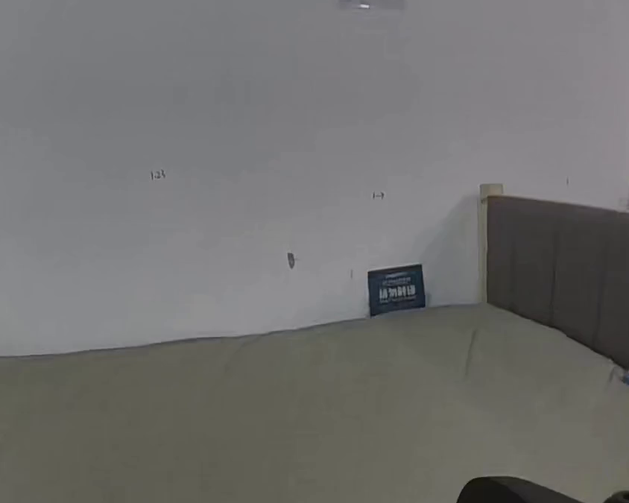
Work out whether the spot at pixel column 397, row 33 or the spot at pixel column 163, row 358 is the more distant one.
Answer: spot at pixel column 397, row 33
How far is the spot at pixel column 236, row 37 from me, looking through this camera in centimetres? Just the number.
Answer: 106.1
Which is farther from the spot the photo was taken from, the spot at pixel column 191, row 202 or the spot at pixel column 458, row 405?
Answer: spot at pixel column 191, row 202
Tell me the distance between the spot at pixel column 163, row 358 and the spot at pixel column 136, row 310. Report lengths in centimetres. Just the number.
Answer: 21.5
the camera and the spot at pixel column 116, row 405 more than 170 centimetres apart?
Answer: no
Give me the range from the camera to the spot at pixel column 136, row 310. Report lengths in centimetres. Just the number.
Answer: 111.3
